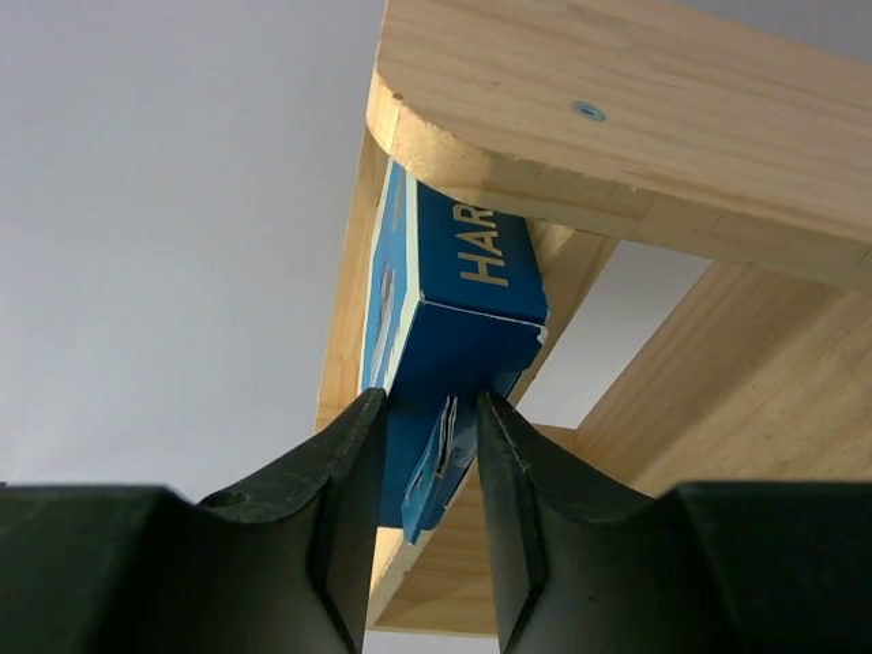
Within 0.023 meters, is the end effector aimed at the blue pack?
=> no
